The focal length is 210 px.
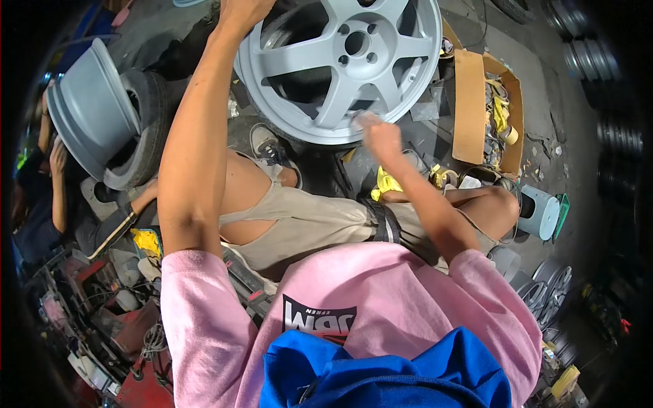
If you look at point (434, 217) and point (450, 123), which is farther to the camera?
point (450, 123)

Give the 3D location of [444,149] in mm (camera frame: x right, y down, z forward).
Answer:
(444, -250, 718)

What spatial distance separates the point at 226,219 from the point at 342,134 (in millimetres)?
333

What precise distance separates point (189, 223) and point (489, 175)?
1.15 metres

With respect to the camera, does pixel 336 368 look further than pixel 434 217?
No

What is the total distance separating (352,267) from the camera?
0.33m

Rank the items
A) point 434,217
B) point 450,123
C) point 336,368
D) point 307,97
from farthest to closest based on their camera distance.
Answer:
point 450,123
point 307,97
point 434,217
point 336,368

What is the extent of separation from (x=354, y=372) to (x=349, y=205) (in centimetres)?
38.3

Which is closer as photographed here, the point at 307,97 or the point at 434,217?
the point at 434,217

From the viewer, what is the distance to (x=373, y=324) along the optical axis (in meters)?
0.19

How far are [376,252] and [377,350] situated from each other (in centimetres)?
22.9

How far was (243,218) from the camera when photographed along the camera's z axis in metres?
0.27

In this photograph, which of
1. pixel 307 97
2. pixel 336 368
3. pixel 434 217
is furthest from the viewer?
pixel 307 97

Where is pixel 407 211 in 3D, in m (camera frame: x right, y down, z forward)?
(0.186, -0.003, 0.499)

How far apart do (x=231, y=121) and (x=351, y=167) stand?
1.558 feet

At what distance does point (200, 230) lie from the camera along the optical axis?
0.18 metres

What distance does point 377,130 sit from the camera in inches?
16.06

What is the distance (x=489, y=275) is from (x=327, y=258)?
24.8 centimetres

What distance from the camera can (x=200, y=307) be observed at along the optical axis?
13.9 centimetres

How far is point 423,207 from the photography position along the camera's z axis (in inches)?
14.97

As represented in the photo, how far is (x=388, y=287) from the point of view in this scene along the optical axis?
282mm

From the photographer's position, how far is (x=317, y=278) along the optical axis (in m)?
0.28

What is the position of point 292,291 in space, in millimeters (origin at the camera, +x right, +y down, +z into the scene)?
(-48, 95, 237)
